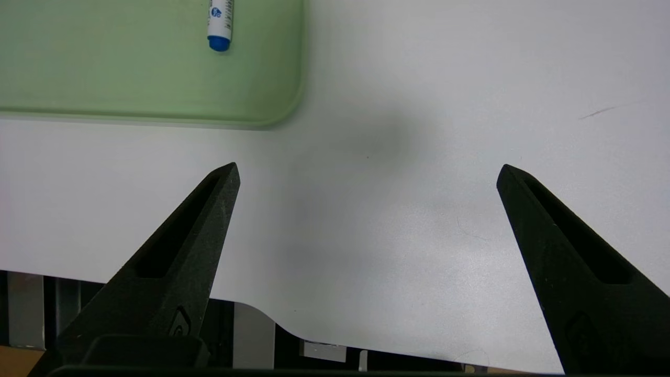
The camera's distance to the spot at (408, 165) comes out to 24.6 cm.
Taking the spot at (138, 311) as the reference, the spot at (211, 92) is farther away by 19.7 cm.
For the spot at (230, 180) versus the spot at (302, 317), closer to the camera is the spot at (230, 180).
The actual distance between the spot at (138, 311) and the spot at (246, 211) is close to 20.9 cm.
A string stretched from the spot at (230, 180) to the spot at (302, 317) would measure 19.2 cm.
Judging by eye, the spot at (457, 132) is 23.8 cm from the camera.
